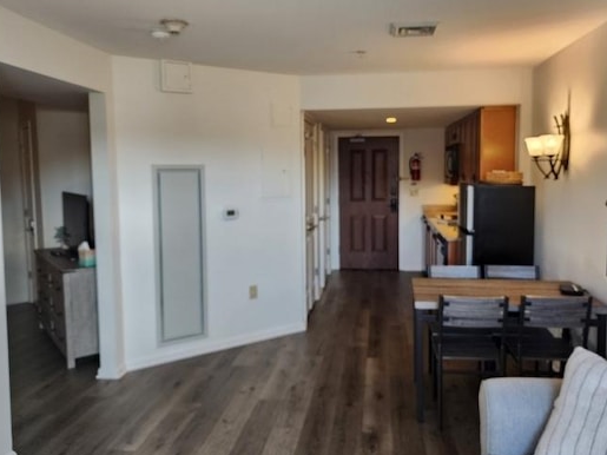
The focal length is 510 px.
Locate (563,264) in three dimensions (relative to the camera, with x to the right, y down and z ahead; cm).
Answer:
(180, 26, 350)

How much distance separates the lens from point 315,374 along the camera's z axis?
387cm

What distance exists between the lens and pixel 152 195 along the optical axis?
404 cm

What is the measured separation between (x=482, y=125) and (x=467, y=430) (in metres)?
2.63

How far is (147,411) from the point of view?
333 cm

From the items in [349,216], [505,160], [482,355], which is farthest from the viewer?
[349,216]

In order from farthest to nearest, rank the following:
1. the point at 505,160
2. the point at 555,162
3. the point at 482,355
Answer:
the point at 505,160
the point at 555,162
the point at 482,355

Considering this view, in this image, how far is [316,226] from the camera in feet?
19.5

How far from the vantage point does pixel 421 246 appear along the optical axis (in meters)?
7.53

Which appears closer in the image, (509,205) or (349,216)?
(509,205)

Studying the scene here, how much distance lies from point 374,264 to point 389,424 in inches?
187

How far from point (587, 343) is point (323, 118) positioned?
3.59m

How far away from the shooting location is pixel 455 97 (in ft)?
14.4

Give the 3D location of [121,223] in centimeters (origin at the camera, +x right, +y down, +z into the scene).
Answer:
(-137, -3, 395)

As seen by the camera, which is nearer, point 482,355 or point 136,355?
point 482,355

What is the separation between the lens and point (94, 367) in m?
4.10

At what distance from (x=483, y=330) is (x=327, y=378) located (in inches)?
46.6

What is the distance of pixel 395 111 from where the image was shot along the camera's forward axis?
481 centimetres

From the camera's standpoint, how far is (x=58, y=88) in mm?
3494

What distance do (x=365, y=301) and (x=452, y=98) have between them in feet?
8.50

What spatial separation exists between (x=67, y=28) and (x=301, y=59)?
63.2 inches

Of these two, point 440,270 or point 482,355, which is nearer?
point 482,355

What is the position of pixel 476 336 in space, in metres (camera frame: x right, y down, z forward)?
(1.08, 0.68, 3.19)
